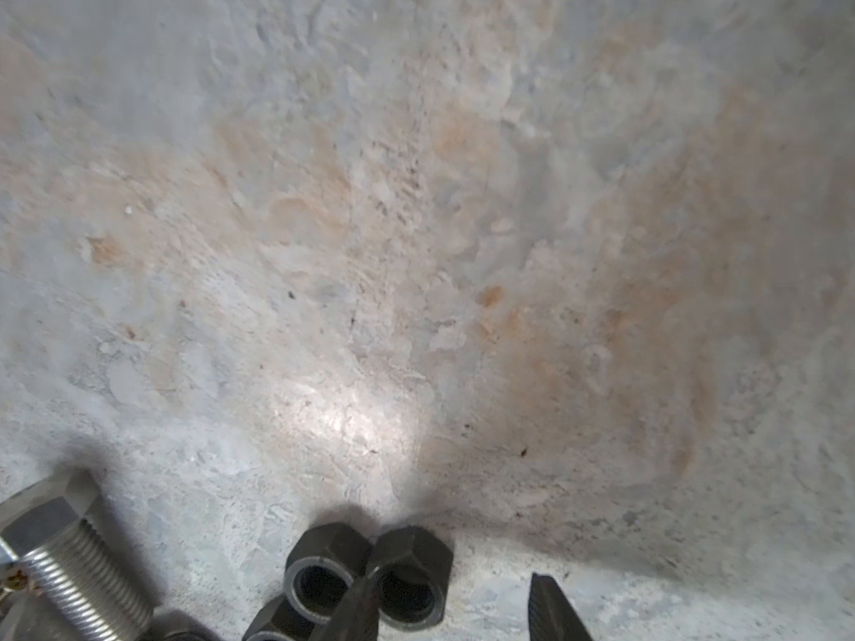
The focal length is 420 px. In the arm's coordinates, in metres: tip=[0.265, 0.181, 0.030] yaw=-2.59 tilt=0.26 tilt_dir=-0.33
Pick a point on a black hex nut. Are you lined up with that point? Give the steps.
Black hex nut: at (278, 633)
Going straight down, the gripper lands at: (458, 555)
Offset right in the image ≈ -0.048 m
Offset up in the image ≈ -0.022 m
Image right, in the arm's axes = (cos(yaw), sin(yaw)) = (cos(-2.59), sin(-2.59)) = (-0.852, -0.524)
Image up, in the arm's axes = (-sin(yaw), cos(yaw)) = (0.524, -0.852)
Move = offset right × image right + offset up × image up = -0.048 × (-0.852, -0.524) + (-0.022) × (0.524, -0.852) = (0.029, 0.044) m
Target = tip + move = (0.265, 0.181) + (0.029, 0.044) = (0.294, 0.225) m
Distance to move = √(0.029² + 0.044²) = 0.053 m
Lined up (within 0.02 m)? 0.053 ≥ 0.02, so no
